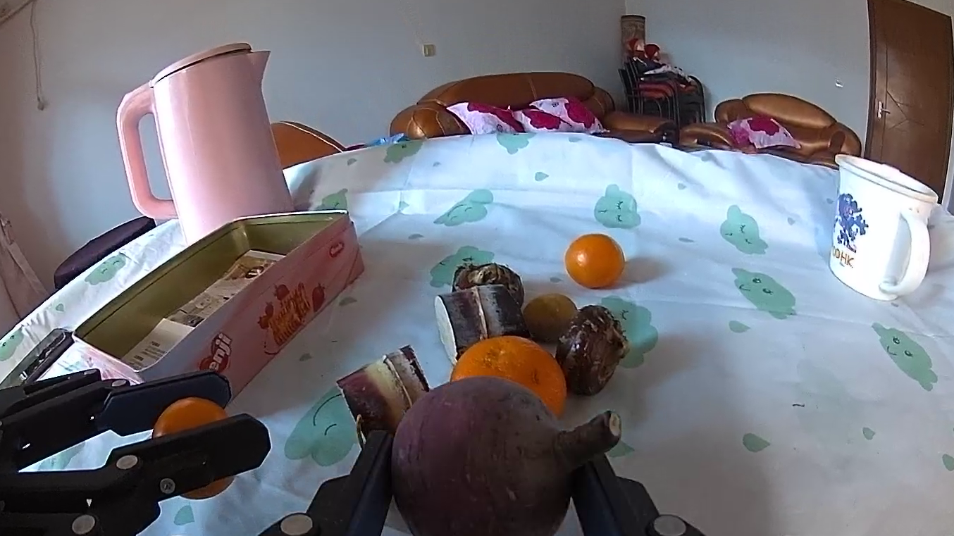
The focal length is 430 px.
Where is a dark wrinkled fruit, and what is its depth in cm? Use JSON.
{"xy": [593, 342], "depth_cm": 17.8}
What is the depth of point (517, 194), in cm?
41.7
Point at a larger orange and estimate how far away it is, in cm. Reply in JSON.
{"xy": [515, 358], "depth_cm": 16.8}
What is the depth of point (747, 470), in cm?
14.4
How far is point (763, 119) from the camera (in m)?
2.592
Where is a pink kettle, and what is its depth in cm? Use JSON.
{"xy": [206, 103], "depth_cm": 32.8}
